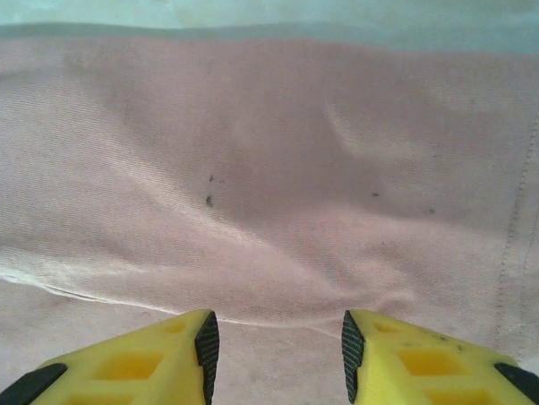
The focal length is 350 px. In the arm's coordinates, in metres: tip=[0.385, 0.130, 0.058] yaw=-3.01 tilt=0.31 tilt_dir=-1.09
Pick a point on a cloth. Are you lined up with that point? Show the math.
Cloth: pixel (277, 185)
Spot straight below the gripper: (293, 262)
Offset right in the image ≈ -0.007 m
Offset up in the image ≈ 0.031 m
Image right, in the arm's axes = (cos(yaw), sin(yaw)) = (cos(-3.01), sin(-3.01)) = (-0.991, -0.131)
Image up, in the arm's axes = (-sin(yaw), cos(yaw)) = (0.131, -0.991)
Move = offset right · image right + offset up · image up = -0.007 · (-0.991, -0.131) + 0.031 · (0.131, -0.991) = (0.011, -0.030) m
Goal = tip + move = (0.385, 0.130) + (0.011, -0.030) = (0.396, 0.100) m
Length of the move = √(0.011² + (-0.030)²) = 0.032 m
Lined up (within 0.02 m)? 0.032 ≥ 0.02, so no
